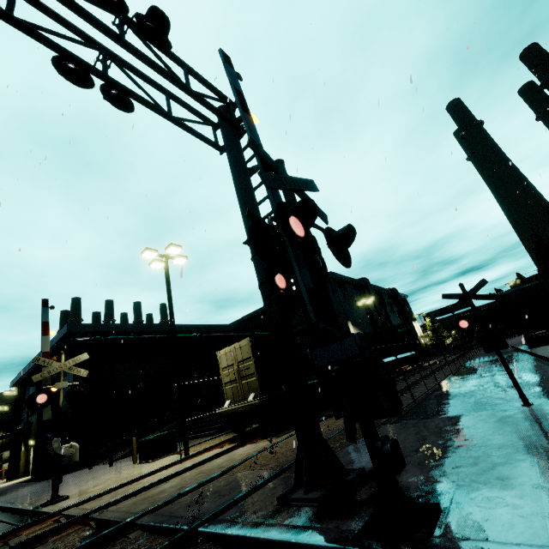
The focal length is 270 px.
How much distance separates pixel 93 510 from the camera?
6.57 meters

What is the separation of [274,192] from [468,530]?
4293mm

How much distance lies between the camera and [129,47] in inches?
195

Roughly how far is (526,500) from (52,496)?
43.6ft

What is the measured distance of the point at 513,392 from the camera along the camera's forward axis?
8750 mm

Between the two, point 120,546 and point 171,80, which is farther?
point 171,80

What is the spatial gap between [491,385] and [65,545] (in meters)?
13.3

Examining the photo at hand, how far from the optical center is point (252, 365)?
41.2ft

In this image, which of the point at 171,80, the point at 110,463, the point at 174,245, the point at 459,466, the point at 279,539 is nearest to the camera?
the point at 279,539

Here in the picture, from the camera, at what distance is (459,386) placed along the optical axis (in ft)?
38.0

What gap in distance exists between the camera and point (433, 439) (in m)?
5.28

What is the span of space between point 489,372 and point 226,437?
14.4 meters

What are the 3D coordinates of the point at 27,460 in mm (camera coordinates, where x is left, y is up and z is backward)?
(25269, -19028, -28125)

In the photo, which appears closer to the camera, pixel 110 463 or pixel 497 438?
pixel 497 438

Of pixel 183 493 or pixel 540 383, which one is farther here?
pixel 540 383

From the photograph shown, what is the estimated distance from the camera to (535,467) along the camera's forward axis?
10.8 ft

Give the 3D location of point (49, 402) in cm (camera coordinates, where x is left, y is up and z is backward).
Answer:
(843, -480, -1028)

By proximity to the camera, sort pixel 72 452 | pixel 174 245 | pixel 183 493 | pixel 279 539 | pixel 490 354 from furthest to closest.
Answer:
pixel 490 354
pixel 174 245
pixel 72 452
pixel 183 493
pixel 279 539

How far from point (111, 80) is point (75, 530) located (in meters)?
9.76

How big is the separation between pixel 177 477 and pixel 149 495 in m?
1.30

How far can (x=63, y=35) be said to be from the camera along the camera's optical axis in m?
4.97

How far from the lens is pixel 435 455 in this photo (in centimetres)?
451

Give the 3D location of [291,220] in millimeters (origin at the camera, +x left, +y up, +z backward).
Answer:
(-213, 682, -3494)
